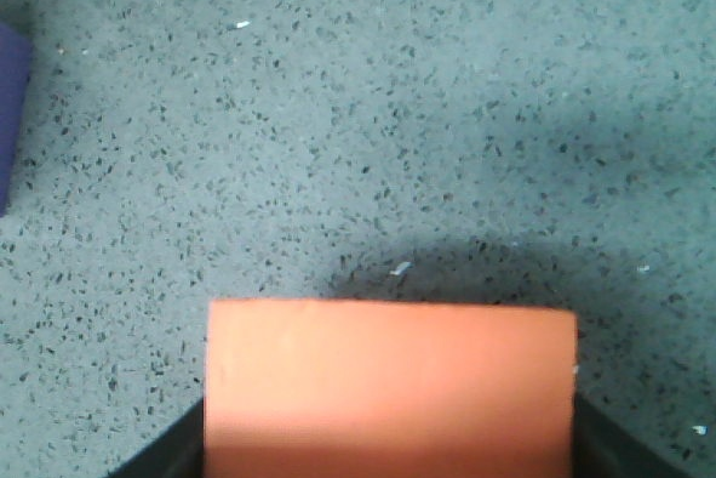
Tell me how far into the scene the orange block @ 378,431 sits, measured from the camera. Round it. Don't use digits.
Eight centimetres
